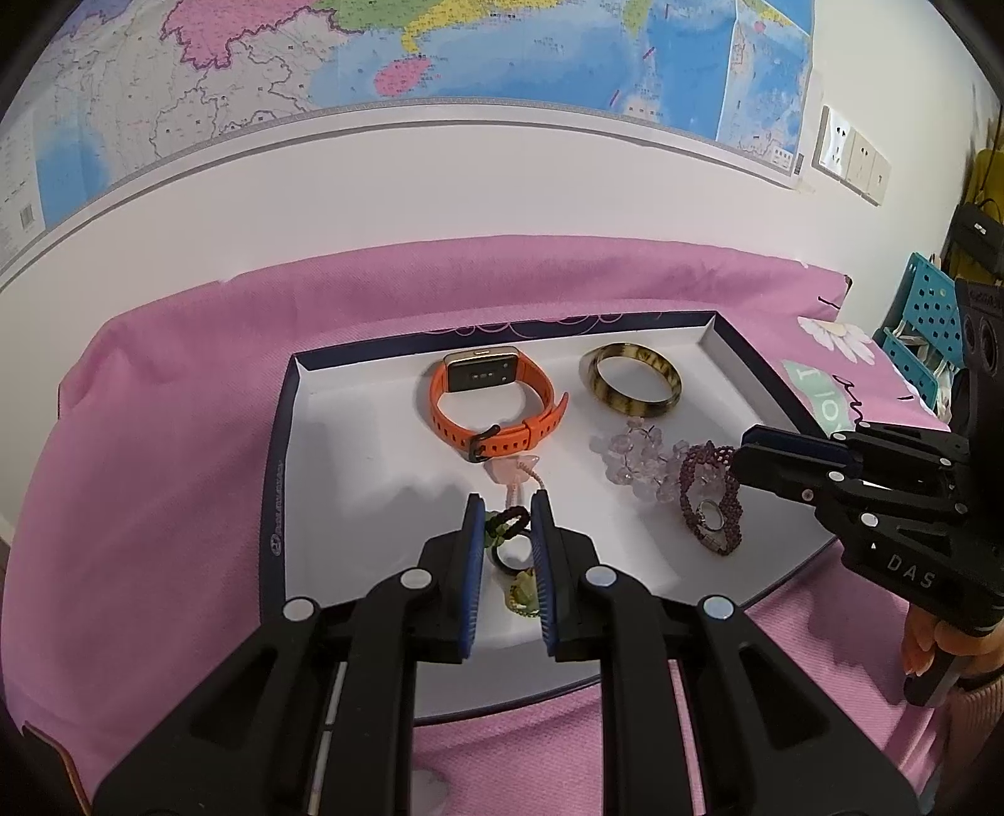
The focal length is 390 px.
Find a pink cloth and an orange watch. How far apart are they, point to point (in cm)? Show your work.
Pink cloth: pixel (179, 499), depth ≈ 15.2 cm
Orange watch: pixel (482, 366), depth ≈ 21.4 cm
Difference in the image plane ≈ 18.3 cm
Depth difference = 21.4 − 15.2 = 6.2 cm
Total distance = √(difference in the image plane² + depth difference²) = √(18.3² + 6.2²) = 19.3 cm
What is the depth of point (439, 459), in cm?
18.9
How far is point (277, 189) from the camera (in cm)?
21.2
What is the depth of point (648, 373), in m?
0.248
